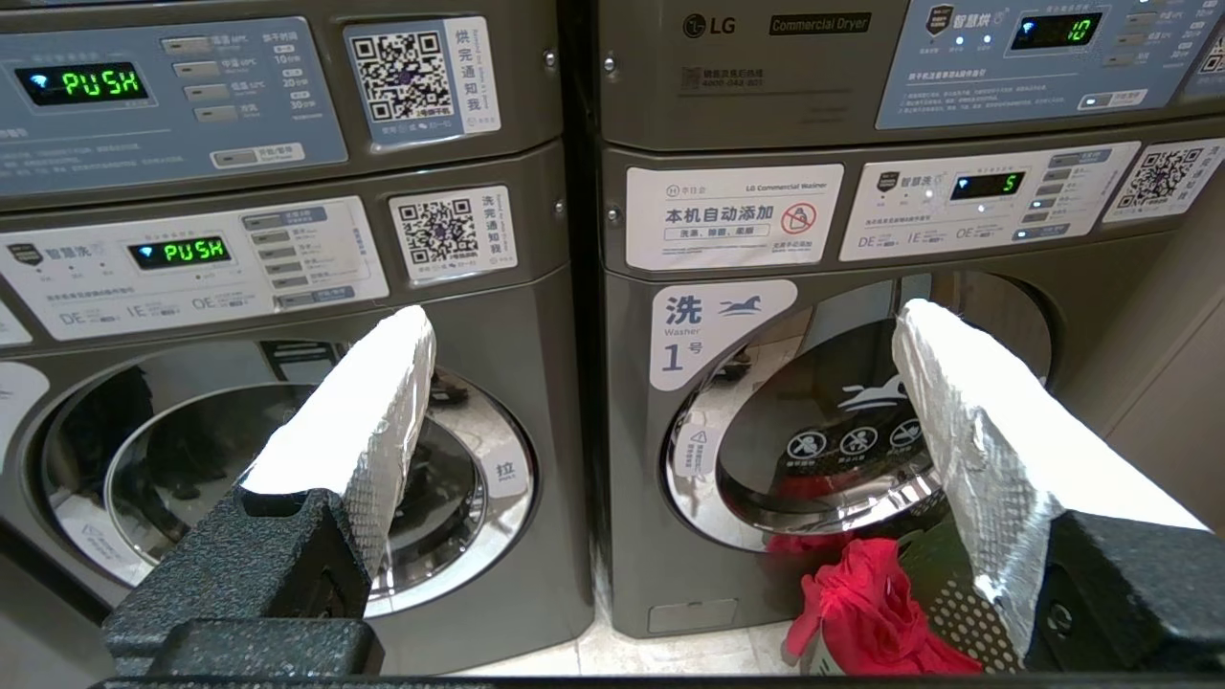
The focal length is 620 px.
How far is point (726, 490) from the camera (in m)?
0.870
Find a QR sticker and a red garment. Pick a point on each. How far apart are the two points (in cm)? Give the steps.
QR sticker: pixel (453, 223), depth ~ 54.8 cm
Red garment: pixel (861, 609), depth ~ 93.0 cm
Gap in the image plane ~ 72.0 cm
Depth gap = 93.0 - 54.8 = 38.2 cm
Distance = sqrt(gap in the image plane**2 + depth gap**2) = sqrt(72.0**2 + 38.2**2) = 81.5 cm
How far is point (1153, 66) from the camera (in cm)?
52.6
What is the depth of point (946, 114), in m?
0.518
